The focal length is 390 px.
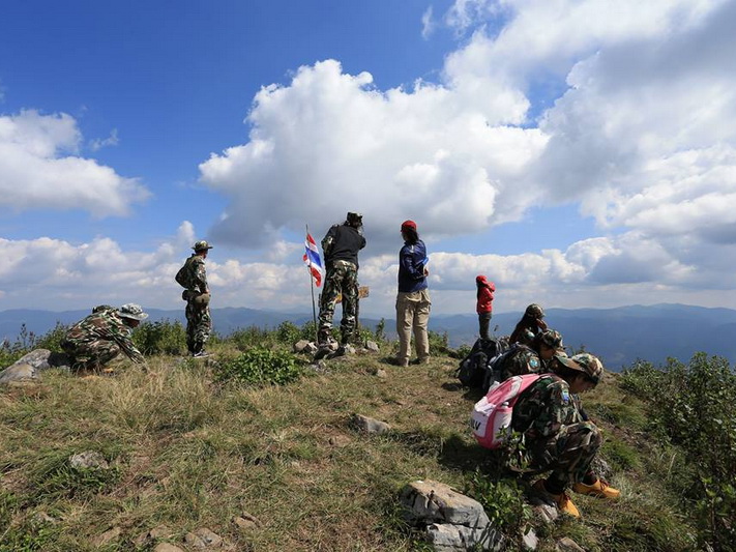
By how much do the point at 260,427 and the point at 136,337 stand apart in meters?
7.07

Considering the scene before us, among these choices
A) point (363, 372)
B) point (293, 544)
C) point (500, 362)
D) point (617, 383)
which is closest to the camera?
point (293, 544)

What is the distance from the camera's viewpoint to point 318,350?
8.73 meters

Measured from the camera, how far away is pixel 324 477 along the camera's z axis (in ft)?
12.7

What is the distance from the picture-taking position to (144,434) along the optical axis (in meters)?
4.38

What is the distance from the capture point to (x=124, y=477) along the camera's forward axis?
362 centimetres

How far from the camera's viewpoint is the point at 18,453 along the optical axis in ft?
12.6

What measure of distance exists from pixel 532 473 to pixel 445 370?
4.42 metres

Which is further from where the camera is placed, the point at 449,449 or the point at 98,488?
the point at 449,449

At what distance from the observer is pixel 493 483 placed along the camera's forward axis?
12.3 ft

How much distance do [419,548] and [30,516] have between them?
310 cm

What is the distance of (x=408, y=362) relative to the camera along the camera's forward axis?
894 cm

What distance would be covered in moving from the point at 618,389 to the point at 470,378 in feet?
14.3

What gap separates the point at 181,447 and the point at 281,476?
120 centimetres

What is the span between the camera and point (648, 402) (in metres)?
7.95

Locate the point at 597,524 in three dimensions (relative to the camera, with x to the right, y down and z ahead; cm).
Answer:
(216, 235, 370)

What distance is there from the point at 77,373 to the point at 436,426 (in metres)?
6.50

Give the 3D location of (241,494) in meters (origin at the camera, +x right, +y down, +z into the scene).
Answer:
(-1.15, 2.00, 3.48)

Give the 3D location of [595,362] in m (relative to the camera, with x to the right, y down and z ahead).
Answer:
(2.39, 0.93, 4.13)

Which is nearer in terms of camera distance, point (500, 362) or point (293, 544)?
point (293, 544)

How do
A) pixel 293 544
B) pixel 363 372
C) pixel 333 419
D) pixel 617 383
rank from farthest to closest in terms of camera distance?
pixel 617 383 > pixel 363 372 > pixel 333 419 > pixel 293 544

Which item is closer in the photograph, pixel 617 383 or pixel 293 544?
pixel 293 544

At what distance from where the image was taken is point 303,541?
10.1ft
